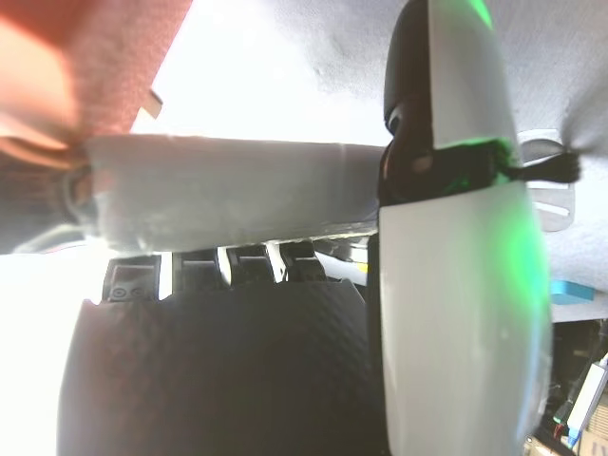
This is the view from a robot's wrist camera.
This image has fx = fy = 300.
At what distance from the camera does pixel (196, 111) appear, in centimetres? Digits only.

22.4

